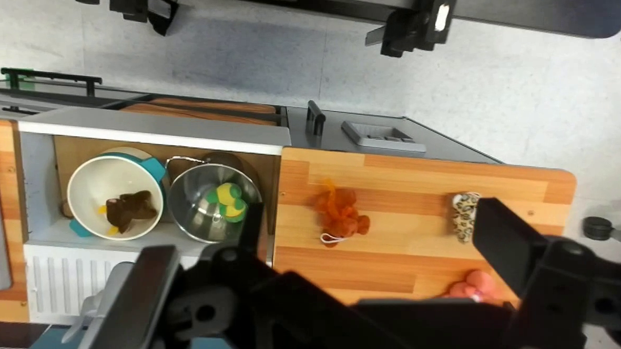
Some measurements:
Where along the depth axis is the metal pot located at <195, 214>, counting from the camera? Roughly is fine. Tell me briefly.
Maybe 0.58 meters.
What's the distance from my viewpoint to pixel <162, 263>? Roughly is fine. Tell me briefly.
Maybe 0.11 meters.
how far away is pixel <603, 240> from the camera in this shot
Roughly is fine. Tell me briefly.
The camera is 1.05 meters from pixel <603, 240>.
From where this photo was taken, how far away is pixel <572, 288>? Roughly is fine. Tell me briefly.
It's 0.09 meters away.
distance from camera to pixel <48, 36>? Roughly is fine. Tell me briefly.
Maybe 0.94 meters.
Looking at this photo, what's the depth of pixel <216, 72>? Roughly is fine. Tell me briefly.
I'd estimate 0.97 meters.
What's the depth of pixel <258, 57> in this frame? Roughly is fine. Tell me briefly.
The depth is 0.96 meters.
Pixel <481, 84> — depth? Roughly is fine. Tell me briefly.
Estimated at 0.97 meters.
